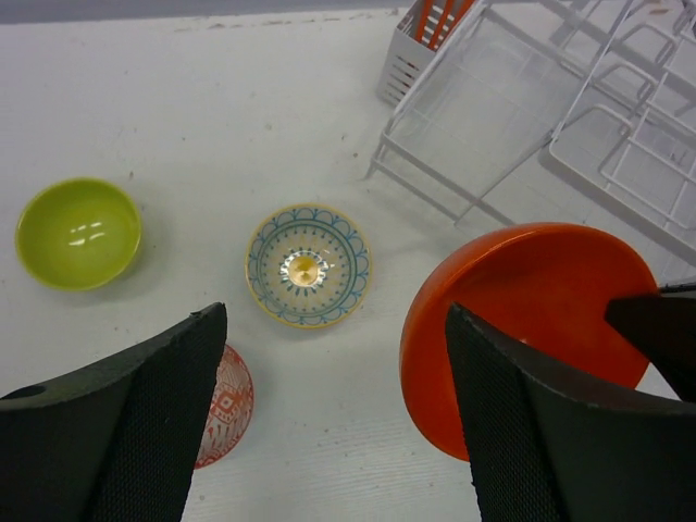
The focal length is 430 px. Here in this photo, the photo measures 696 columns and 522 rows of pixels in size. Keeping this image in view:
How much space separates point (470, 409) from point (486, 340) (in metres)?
0.026

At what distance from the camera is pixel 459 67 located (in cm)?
54.5

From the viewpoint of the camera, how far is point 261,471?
0.422m

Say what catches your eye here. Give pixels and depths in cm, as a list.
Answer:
- yellow-centred bowl (308, 265): 45.1 cm
- lime green bowl (78, 232): 42.7 cm

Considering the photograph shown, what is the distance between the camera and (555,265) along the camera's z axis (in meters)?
0.188

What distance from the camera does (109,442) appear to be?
79 mm

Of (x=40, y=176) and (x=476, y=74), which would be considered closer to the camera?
(x=40, y=176)

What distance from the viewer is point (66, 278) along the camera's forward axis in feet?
1.328

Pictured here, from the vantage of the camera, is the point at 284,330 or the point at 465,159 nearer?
the point at 284,330

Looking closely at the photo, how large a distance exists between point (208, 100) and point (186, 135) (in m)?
0.052

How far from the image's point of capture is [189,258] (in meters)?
0.459

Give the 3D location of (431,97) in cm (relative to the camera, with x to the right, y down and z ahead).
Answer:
(9.6, -21.1, 53.2)

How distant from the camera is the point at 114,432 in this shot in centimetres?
8.1

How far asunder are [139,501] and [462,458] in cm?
13.7

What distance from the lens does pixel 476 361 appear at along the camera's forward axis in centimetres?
11.5

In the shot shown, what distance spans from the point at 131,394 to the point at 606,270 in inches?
6.95

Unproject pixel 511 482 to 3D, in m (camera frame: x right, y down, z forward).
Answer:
(0.034, 0.047, 0.091)

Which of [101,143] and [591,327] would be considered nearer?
[591,327]
